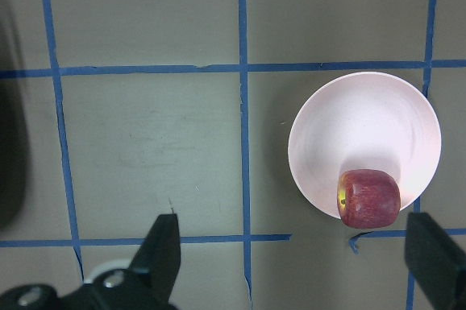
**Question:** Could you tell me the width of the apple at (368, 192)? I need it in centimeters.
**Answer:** approx. 7.4cm

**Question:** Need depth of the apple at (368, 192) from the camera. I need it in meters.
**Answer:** approx. 0.439m

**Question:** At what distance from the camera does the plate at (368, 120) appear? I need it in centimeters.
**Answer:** approx. 49.0cm

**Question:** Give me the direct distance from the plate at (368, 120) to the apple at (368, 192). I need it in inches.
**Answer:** approx. 4.0in

